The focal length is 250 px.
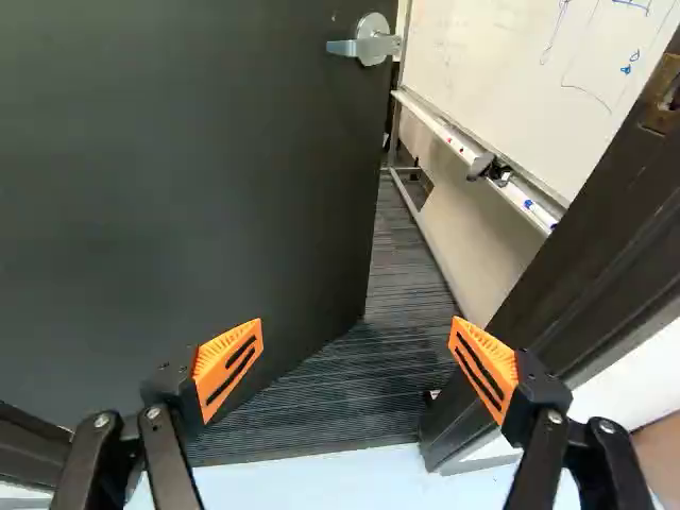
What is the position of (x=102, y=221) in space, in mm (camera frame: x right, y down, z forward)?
(-373, -67, 377)

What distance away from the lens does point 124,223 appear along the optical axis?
15.65 inches

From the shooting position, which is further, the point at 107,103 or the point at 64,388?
the point at 64,388

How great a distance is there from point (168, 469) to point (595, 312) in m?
0.37

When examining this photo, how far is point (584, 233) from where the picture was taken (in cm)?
26.5

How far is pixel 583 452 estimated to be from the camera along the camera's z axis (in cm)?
9.8

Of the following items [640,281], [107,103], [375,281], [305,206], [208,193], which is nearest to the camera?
[640,281]

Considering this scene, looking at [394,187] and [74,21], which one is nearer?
[74,21]

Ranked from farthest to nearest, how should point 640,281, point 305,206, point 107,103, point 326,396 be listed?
point 326,396
point 305,206
point 107,103
point 640,281

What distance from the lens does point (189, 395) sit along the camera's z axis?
11.2cm

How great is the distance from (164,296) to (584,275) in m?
0.67

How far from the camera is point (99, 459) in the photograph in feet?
0.28

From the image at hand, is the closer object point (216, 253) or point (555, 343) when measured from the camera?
point (555, 343)

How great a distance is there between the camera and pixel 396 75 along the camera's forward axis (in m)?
1.67

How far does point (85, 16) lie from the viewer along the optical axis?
25.9 cm

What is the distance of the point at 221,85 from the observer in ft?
1.23

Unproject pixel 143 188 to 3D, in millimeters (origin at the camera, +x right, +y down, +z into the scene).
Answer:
(-316, -119, 388)

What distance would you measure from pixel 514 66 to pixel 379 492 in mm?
1336

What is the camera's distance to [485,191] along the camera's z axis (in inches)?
41.81

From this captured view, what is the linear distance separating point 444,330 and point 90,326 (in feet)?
3.79

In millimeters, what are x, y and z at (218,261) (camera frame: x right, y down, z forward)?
(-279, -8, 540)

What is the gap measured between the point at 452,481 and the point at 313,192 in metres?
0.98

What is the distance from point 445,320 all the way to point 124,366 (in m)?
1.14
